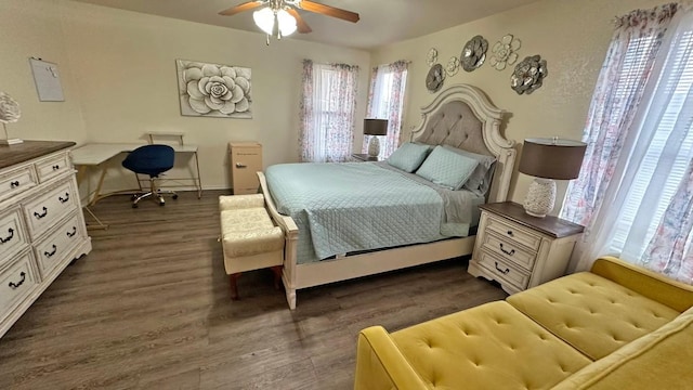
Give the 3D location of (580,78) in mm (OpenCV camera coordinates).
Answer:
(1748, -868, 2123)

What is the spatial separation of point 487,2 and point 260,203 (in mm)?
2683

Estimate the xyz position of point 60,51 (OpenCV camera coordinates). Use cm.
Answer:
(-333, -167, 331)

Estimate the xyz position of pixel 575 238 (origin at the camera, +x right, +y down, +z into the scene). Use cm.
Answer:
(167, 32, 207)

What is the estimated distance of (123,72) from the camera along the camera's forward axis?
373 centimetres

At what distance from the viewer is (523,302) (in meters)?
1.53

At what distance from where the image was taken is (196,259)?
2580 mm

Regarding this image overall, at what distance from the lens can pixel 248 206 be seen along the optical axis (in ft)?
8.69

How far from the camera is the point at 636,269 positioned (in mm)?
1696

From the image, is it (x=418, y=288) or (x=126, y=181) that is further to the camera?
(x=126, y=181)

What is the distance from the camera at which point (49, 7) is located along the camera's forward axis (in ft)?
10.2

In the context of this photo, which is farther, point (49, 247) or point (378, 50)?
point (378, 50)

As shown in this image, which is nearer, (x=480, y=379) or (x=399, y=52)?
(x=480, y=379)

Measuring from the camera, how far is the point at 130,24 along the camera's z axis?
3.60m

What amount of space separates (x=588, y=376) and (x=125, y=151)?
178 inches

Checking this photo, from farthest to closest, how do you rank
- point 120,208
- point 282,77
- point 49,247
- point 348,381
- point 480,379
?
point 282,77 > point 120,208 > point 49,247 > point 348,381 > point 480,379

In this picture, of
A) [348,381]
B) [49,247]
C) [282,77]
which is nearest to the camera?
[348,381]

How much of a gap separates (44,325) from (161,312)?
636 mm

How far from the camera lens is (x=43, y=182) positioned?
77.6 inches

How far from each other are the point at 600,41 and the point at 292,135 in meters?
3.86

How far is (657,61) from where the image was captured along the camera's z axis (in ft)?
5.43

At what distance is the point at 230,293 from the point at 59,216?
55.5 inches

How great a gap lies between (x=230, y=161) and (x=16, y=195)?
286cm
